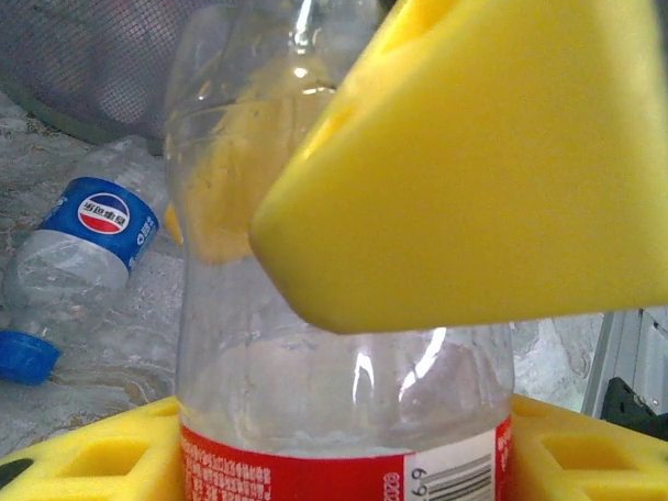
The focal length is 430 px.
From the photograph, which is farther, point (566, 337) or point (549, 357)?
point (566, 337)

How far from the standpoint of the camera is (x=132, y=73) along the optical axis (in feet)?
0.969

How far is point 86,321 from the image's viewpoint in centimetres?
26.0

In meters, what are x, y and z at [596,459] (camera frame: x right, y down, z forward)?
(0.042, 0.034, 0.068)

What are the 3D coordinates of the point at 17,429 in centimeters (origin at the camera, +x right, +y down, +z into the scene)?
(-16.2, 9.1, 21.9)

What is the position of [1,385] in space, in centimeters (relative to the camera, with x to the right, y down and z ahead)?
(-17.5, 7.1, 22.6)

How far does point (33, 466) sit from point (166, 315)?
0.787 feet

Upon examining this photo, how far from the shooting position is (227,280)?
0.063 metres

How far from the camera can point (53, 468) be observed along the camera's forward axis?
0.203ft

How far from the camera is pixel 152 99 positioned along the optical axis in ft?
1.032

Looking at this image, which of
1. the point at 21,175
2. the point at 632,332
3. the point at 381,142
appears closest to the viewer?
the point at 381,142

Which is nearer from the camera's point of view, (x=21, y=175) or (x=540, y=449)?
(x=540, y=449)

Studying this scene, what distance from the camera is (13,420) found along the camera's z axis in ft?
0.725

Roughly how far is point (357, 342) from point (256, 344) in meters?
0.014

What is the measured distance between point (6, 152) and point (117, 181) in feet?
0.364

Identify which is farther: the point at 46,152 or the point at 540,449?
the point at 46,152

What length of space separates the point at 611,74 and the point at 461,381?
0.043 metres

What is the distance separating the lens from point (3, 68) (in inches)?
12.37

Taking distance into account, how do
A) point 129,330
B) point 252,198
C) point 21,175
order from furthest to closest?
point 21,175 > point 129,330 > point 252,198

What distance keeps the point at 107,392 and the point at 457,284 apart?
26.5cm

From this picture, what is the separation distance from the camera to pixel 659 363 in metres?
0.585

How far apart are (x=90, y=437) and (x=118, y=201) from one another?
0.211 metres

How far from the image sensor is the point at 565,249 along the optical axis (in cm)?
3.6
